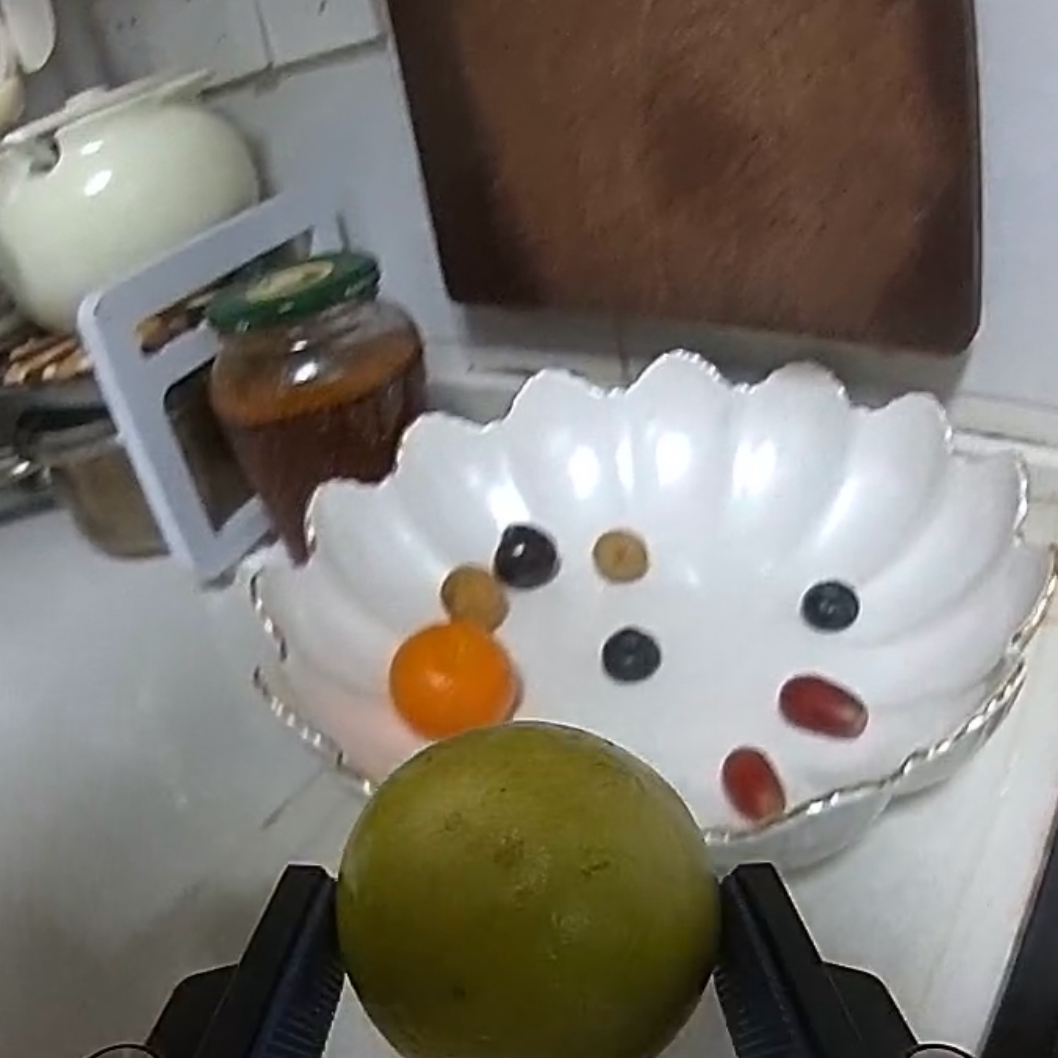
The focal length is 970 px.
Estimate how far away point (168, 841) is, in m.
0.348
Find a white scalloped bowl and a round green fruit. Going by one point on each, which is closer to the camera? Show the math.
White scalloped bowl: pixel (905, 487), depth ≈ 37.3 cm
Round green fruit: pixel (528, 906), depth ≈ 9.8 cm
Comparison: 9.8 < 37.3
Closer: round green fruit
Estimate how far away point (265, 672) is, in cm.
30.2
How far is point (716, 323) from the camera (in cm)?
40.0
